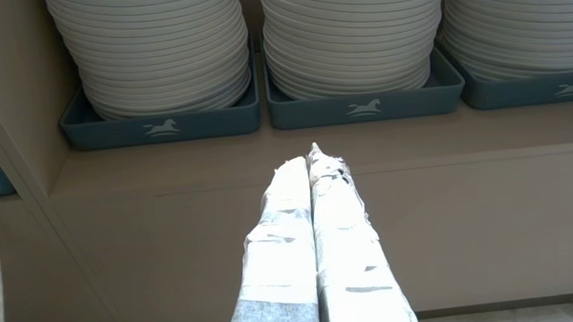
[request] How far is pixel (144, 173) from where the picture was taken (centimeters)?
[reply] 48.6 centimeters.
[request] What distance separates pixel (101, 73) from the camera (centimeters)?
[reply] Approximately 48.8 centimeters.
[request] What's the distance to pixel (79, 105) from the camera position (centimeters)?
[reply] I'd estimate 54.4 centimeters.
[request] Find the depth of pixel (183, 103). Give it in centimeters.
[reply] 51.1 centimeters, roughly.
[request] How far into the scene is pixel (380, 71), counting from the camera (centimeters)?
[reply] Close to 50.7 centimeters.
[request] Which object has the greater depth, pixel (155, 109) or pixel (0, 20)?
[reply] Pixel (155, 109) lies farther out.
